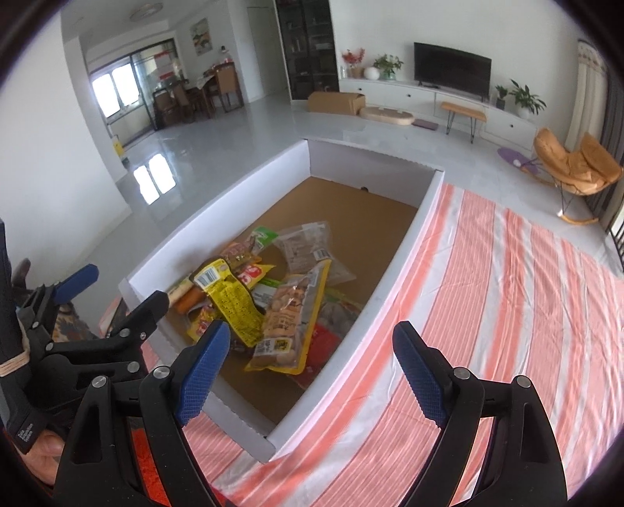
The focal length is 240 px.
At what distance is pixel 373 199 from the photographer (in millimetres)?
477

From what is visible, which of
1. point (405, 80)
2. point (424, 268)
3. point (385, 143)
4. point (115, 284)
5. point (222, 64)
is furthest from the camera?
point (222, 64)

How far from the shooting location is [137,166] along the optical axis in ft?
8.391

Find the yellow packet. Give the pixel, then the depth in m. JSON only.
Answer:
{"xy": [234, 304], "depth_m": 0.301}

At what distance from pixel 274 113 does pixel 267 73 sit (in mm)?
1425

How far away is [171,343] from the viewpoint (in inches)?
8.53

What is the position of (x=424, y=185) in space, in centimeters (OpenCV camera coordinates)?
(21.7, -13.7, 40.2)

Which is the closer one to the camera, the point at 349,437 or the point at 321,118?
the point at 349,437

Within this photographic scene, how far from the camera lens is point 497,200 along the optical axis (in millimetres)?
1257

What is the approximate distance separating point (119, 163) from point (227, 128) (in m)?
1.548

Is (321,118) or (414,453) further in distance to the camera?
(321,118)

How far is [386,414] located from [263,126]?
9.660 feet

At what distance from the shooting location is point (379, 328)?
11.90 inches

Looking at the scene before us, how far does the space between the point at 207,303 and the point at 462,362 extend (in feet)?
1.172

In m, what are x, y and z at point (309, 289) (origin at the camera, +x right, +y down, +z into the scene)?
(0.001, 0.037, 0.284)

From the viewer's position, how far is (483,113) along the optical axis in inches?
64.11

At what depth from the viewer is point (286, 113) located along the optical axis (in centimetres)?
274.0

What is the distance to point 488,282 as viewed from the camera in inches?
12.44

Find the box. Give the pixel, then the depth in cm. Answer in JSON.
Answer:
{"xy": [390, 281], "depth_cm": 23.3}
